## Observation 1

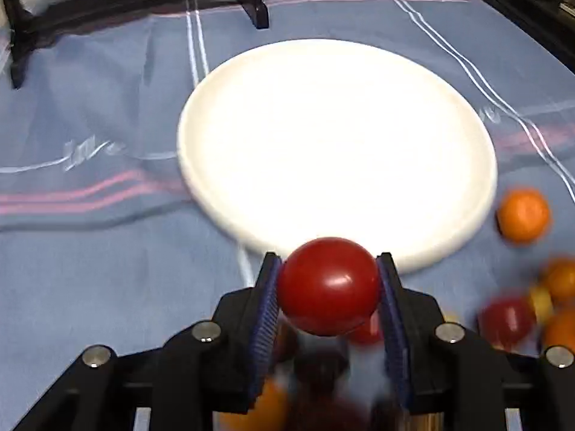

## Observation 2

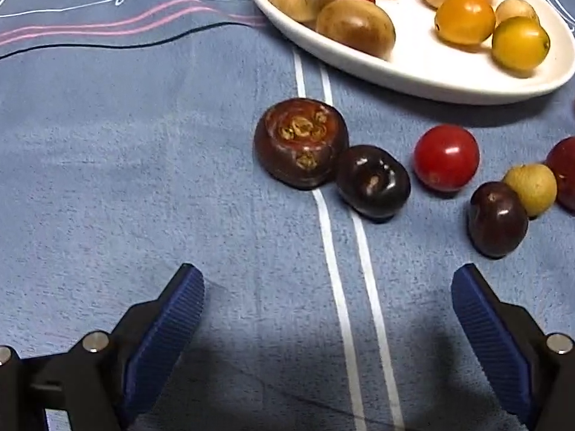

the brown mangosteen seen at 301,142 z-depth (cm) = 15.2
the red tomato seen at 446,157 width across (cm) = 3.2
